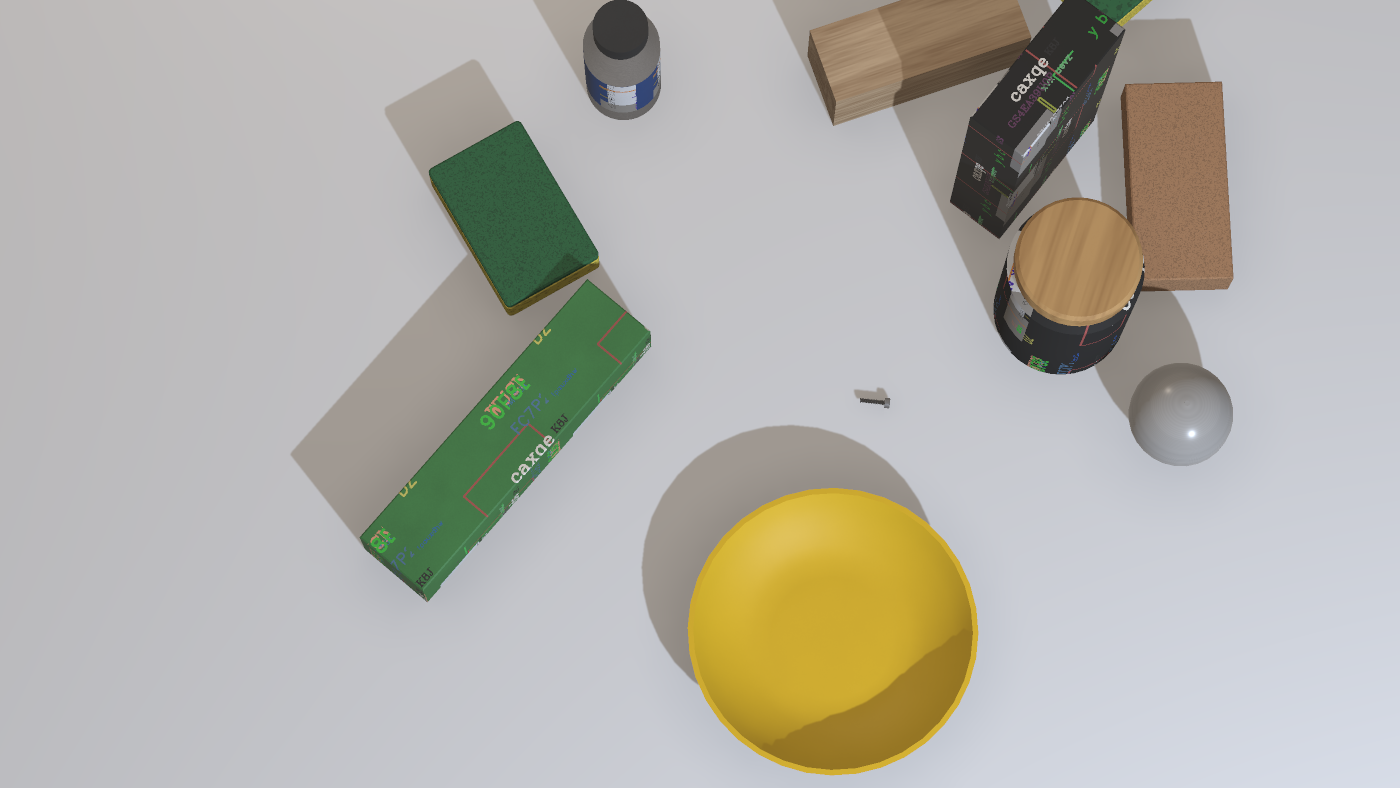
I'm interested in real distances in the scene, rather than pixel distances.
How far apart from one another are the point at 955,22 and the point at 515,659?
1.403ft

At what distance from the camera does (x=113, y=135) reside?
7.156ft

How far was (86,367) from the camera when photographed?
2.15 metres

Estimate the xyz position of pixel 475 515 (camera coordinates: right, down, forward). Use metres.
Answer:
(-0.121, 0.066, 2.095)

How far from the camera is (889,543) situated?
6.949 ft

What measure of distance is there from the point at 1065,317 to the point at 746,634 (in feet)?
0.82

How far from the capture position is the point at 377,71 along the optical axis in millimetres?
2190

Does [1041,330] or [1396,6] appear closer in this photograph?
[1041,330]

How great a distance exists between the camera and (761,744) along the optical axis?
2.08 metres

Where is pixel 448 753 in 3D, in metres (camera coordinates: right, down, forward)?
(-0.137, 0.195, 2.105)

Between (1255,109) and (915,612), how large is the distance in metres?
0.35

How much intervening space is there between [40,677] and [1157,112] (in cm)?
69.0

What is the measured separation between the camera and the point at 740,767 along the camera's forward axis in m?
2.10

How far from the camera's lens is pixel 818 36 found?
214.6 centimetres

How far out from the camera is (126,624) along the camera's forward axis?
2120 mm
